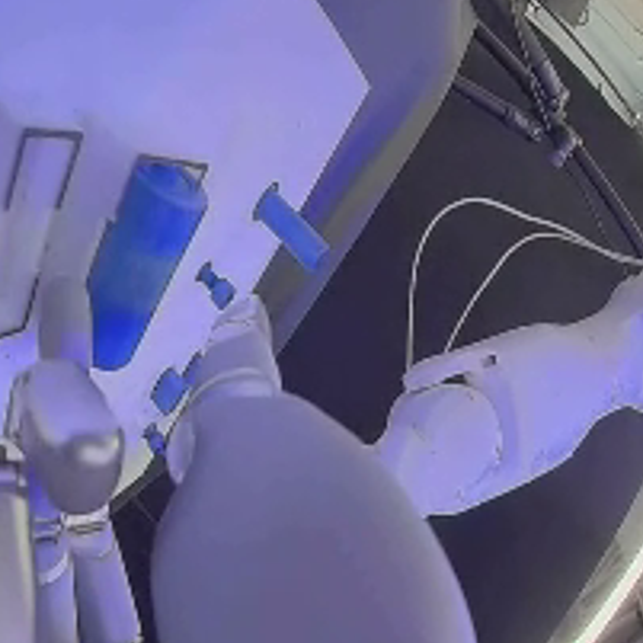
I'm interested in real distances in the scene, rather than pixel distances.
A straight line from the spot at x=523, y=273 to the spot at x=491, y=311 would be 8 centimeters long.
Between the spot at x=500, y=471 and the spot at x=135, y=193, the lens is nearest to the spot at x=135, y=193.
Looking through the camera, the spot at x=465, y=119 is about 72 centimeters away.
